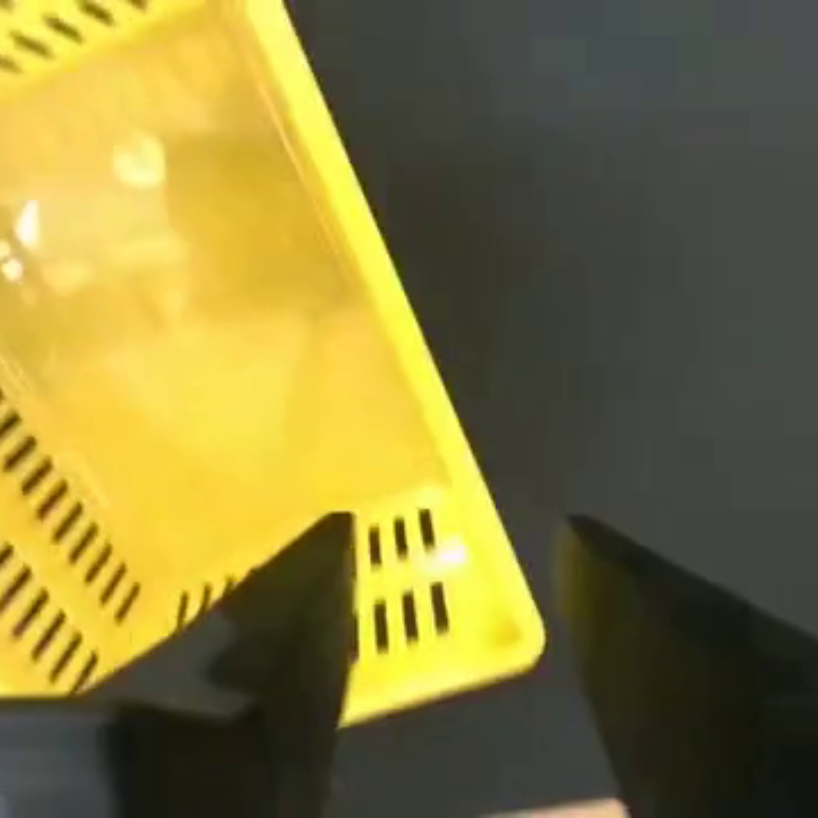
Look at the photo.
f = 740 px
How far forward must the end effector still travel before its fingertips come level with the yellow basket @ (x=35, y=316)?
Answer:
2.8 in
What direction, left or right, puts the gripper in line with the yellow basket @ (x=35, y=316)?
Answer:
left
